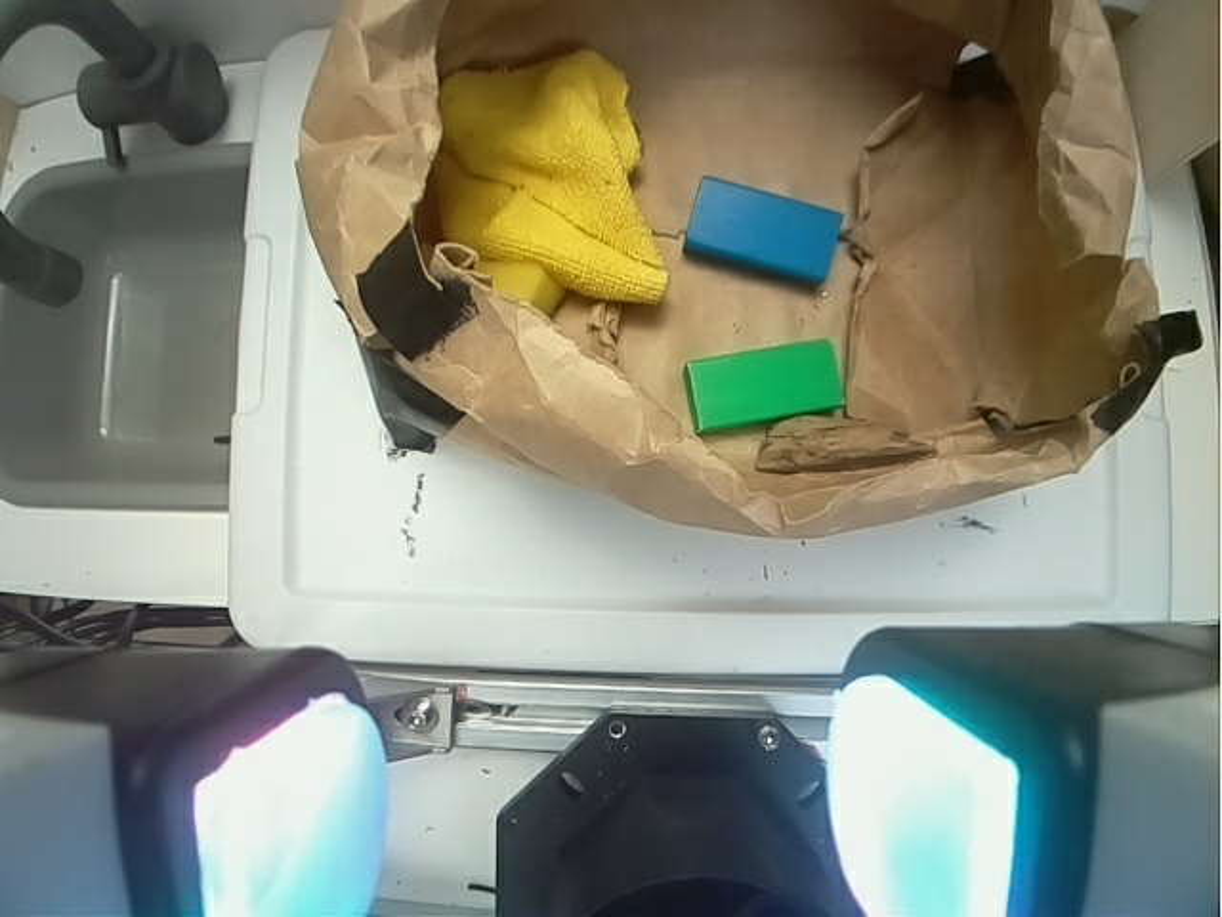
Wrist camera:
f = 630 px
Q1. will need to grip the green block @ (766,384), how wide is it
A1. 0.031 m.

Q2. Is the blue block @ (766,230) more than 0.02 m wide, edge to edge? (Y/N)
A2. Y.

Q3. what length is the blue block @ (766,230)
A3. 0.060 m.

Q4. What would the green block @ (766,384) measure tip to tip?
A4. 0.062 m.

Q5. Say the depth of the green block @ (766,384).
A5. 0.254 m.

